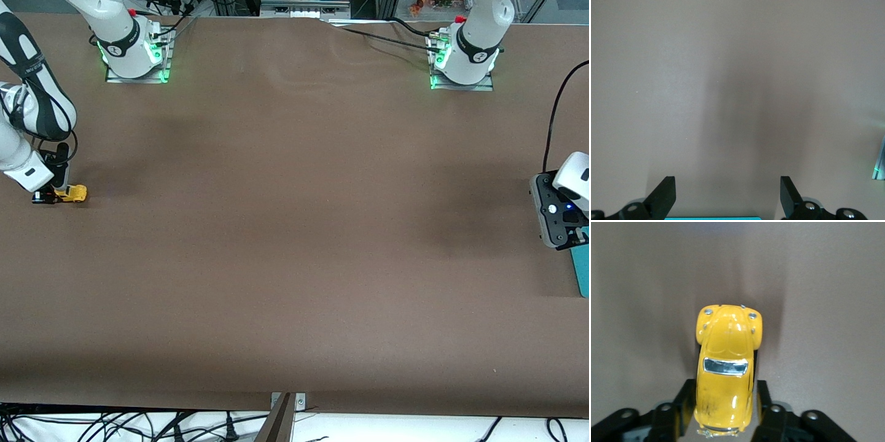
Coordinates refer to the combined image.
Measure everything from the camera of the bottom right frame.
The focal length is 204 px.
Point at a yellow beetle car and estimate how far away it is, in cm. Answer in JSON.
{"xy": [726, 371], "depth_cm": 12.9}
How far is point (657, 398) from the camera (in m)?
0.170
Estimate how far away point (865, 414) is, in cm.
17.0
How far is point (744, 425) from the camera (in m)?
0.140
